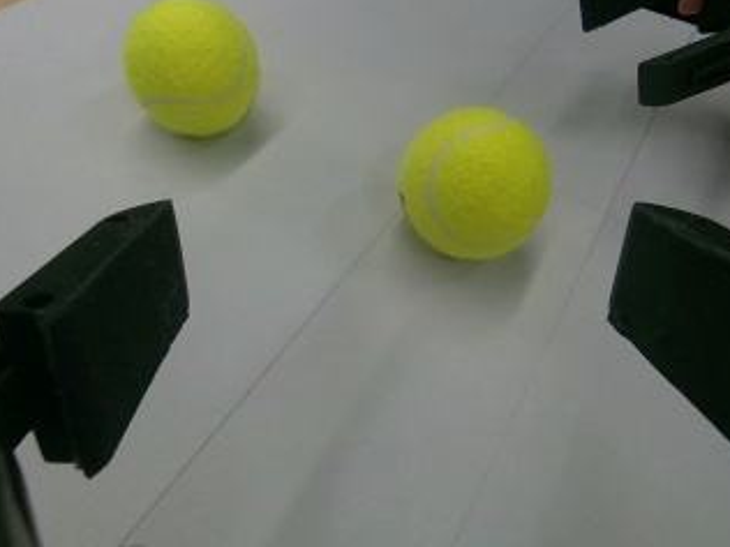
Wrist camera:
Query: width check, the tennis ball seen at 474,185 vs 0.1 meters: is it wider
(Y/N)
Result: N
